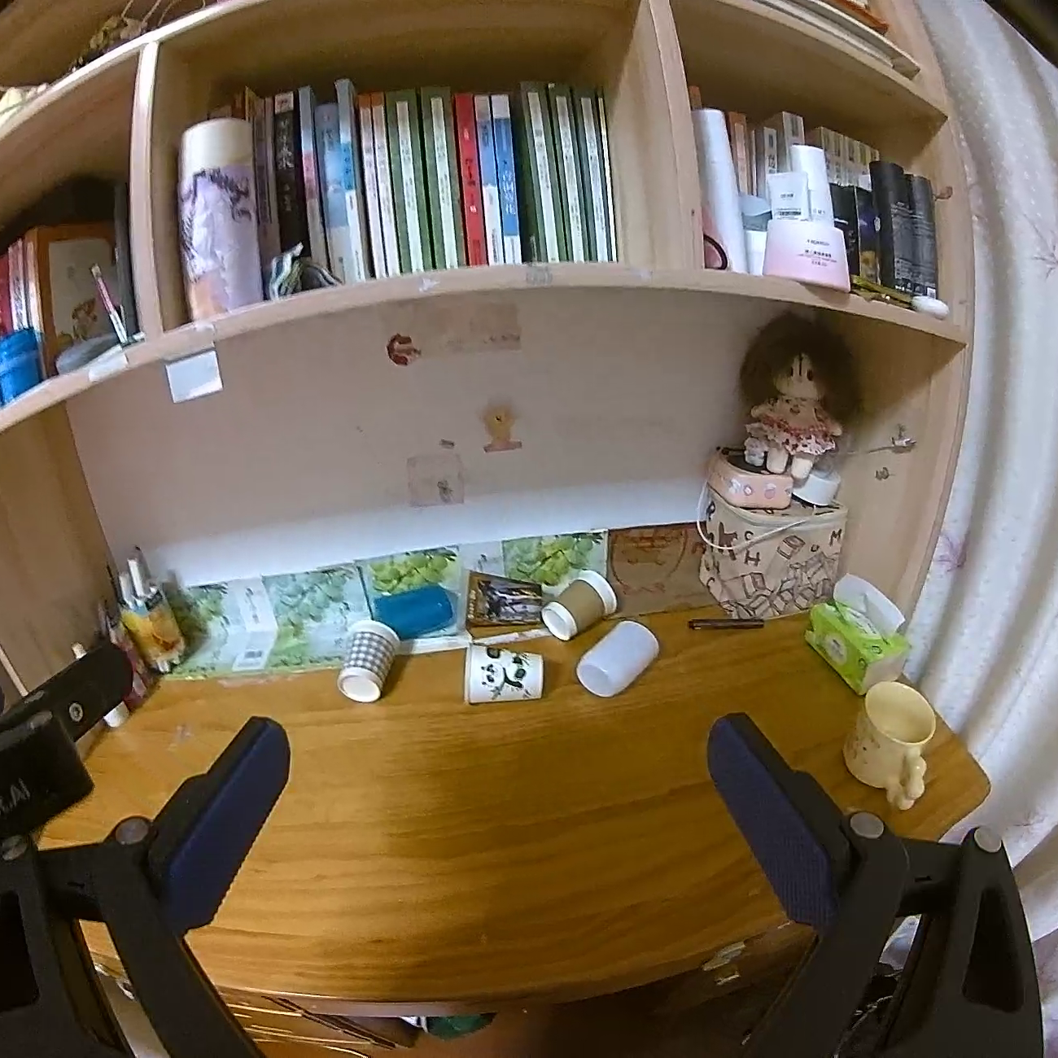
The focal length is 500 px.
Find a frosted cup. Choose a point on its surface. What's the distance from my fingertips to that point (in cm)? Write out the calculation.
Where the fingertips would meet: at (504, 711), depth ≈ 12.9 cm
Frosted cup: at (630, 648), depth ≈ 57.0 cm
Forward = object depth - fingertip depth = 57.0 - 12.9 = 44.1 cm
Right of the fingertips ≈ 15.0 cm
Down from the fingertips ≈ 5.1 cm
Total distance = √(forward² + right² + down²) = √(44.1² + 15.0² + 5.1²) = 46.9 cm
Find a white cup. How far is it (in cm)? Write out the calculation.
Position in the image: (499, 674)
Edges: (465, 673), (543, 673)
Apparent size = 543 - 465 = 78 px
Real size ≈ 8.7 cm
Depth = focal length × real size / apparent size = 500 × 8.7 / 78 = 55.8 cm
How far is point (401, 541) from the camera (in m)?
0.701
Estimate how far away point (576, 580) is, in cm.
68.4
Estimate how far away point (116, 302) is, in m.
0.390
